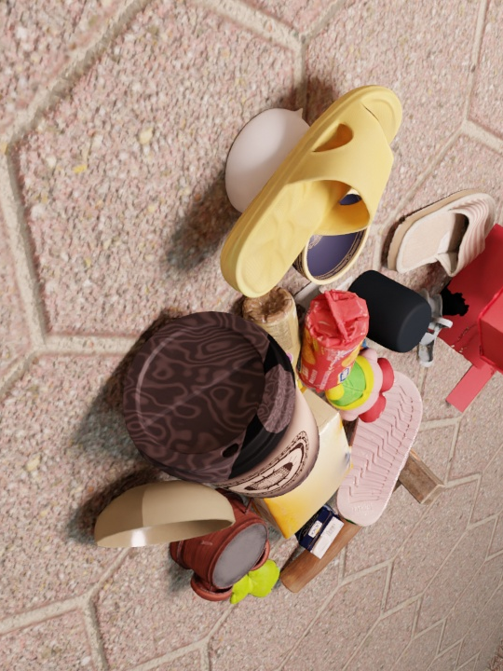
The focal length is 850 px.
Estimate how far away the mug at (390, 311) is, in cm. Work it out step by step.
Opposite edges: (348, 288), (427, 329)
Real size parallel to the image plane ≈ 12.0 cm
Size in the image = √((427 - 348)² + (329 - 288)²) = 89 px
Distance from the camera = focal length · real size / size in the image = 850 · 12.0 / 89 = 114.6 cm
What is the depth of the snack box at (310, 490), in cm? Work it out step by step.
Opposite edges: (336, 410), (278, 531)
Real size parallel to the image plane ≈ 17.9 cm
Size in the image = √((336 - 278)² + (531 - 410)²) = 134 px
Distance from the camera = focal length · real size / size in the image = 850 · 17.9 / 134 = 113.5 cm
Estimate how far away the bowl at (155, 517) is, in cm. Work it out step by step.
Opposite edges: (93, 526), (231, 503)
Real size parallel to the image plane ≈ 15.3 cm
Size in the image = √((231 - 93)² + (526 - 503)²) = 140 px
Distance from the camera = focal length · real size / size in the image = 850 · 15.3 / 140 = 92.9 cm
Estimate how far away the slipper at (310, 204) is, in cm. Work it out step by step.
Opposite edges: (396, 95), (241, 294)
Real size parallel to the image plane ≈ 24.6 cm
Size in the image = √((396 - 241)² + (294 - 95)²) = 252 px
Distance from the camera = focal length · real size / size in the image = 850 · 24.6 / 252 = 83.0 cm
